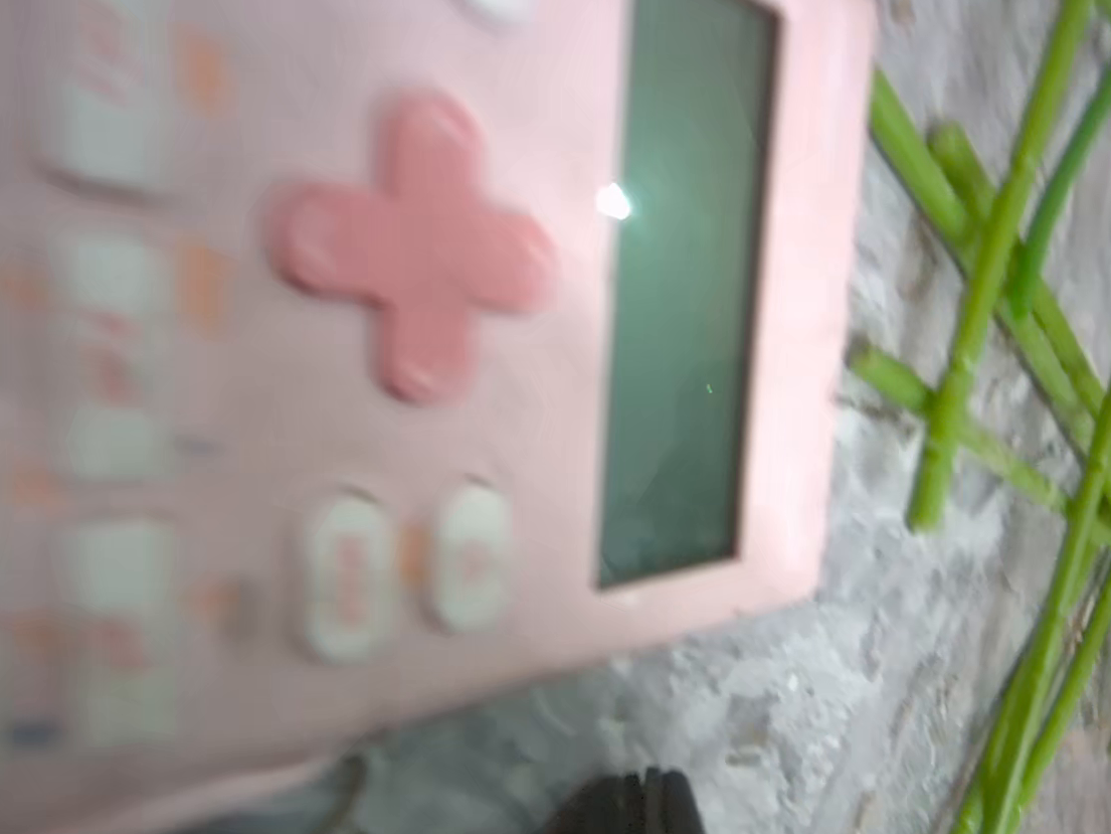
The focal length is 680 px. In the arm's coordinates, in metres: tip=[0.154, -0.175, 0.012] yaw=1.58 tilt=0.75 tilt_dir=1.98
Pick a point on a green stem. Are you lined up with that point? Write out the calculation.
Green stem: pixel (1076, 4)
Where the gripper would land if lowered straight down: (641, 797)
Offset right in the picture ≈ 0.110 m
Offset up in the picture ≈ 0.117 m
Picture right, in the arm's axes = (cos(yaw), sin(yaw)) = (cos(1.58), sin(1.58)) = (-0.009, 1.000)
Picture up, in the arm's axes = (-sin(yaw), cos(yaw)) = (-1.000, -0.009)
Move = offset right × picture right + offset up × picture up = 0.110 × (-0.009, 1.000) + 0.117 × (-1.000, -0.009) = (-0.118, 0.109) m
Target = tip + move = (0.154, -0.175) + (-0.118, 0.109) = (0.036, -0.066) m
Distance to move = √((-0.118)² + 0.109²) = 0.161 m
Lined up (within 0.02 m)? 0.161 ≥ 0.02, so no
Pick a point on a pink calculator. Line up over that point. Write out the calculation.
Pink calculator: pixel (279, 159)
Where the gripper would land if lowered straight down: (641, 797)
Offset right in the picture ≈ -0.040 m
Offset up in the picture ≈ 0.076 m
Picture right, in the arm's axes = (cos(yaw), sin(yaw)) = (cos(1.58), sin(1.58)) = (-0.009, 1.000)
Picture up, in the arm's axes = (-sin(yaw), cos(yaw)) = (-1.000, -0.009)
Move = offset right × picture right + offset up × picture up = -0.040 × (-0.009, 1.000) + 0.076 × (-1.000, -0.009) = (-0.076, -0.041) m
Target = tip + move = (0.154, -0.175) + (-0.076, -0.041) = (0.078, -0.216) m
Distance to move = √((-0.076)² + (-0.041)²) = 0.086 m
Already lined up (within 0.02 m)? 0.086 ≥ 0.02, so no
